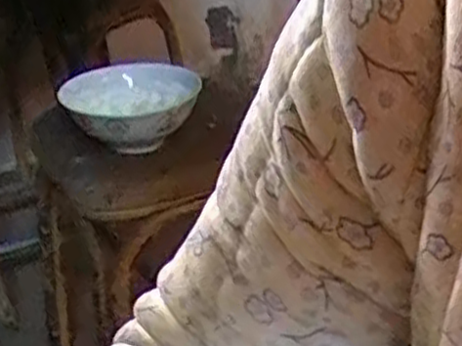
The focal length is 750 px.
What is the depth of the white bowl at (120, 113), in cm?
82.6
